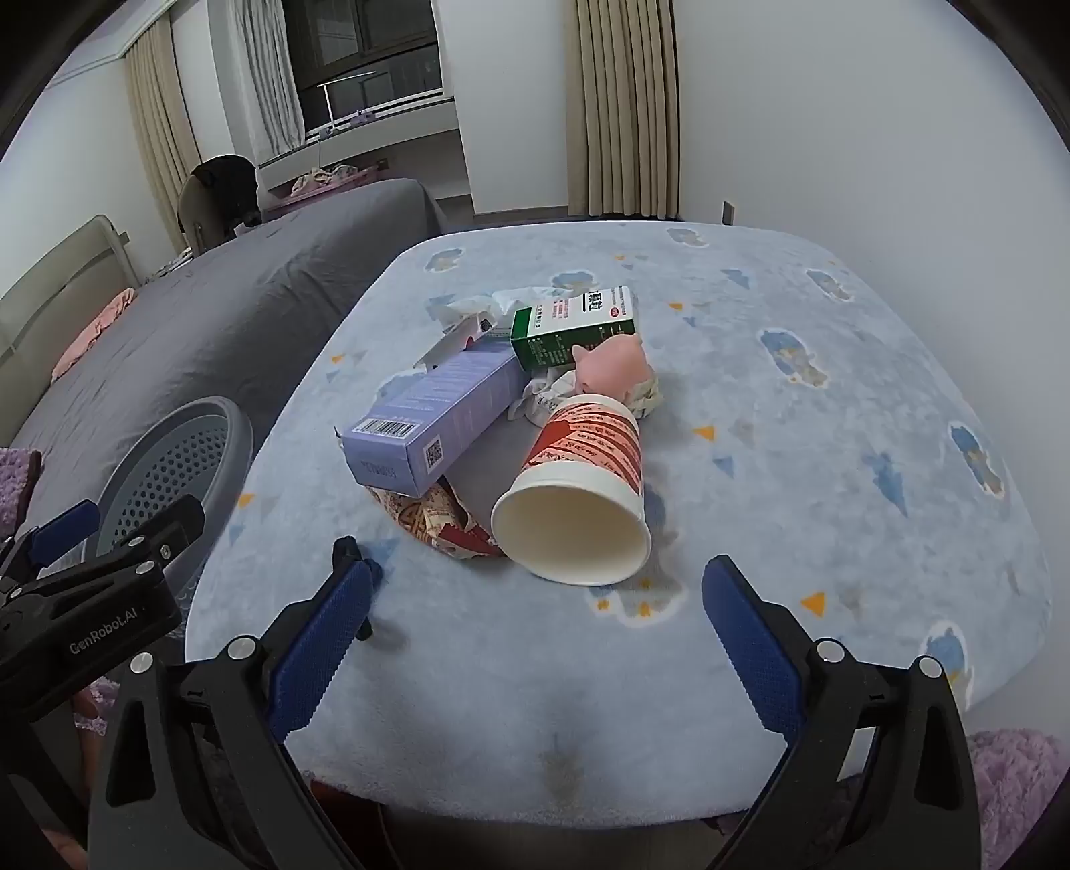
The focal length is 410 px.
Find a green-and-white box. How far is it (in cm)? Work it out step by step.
Pixel: (576, 326)
Endpoints: (512, 345), (634, 318)
Apparent size = √((634 − 512)² + (345 − 318)²) = 125 px
Actual size ≈ 7.7 cm
Distance from the camera = focal length × actual size / apparent size = 410 × 7.7 / 125 = 25.3 cm
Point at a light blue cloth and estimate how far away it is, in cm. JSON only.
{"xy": [770, 467], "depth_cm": 23.5}
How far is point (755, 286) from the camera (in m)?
0.40
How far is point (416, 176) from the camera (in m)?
2.16
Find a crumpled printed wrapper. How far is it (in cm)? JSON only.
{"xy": [441, 522], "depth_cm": 19.6}
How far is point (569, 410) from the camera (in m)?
0.21
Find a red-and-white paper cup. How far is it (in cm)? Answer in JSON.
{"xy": [582, 496], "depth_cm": 16.2}
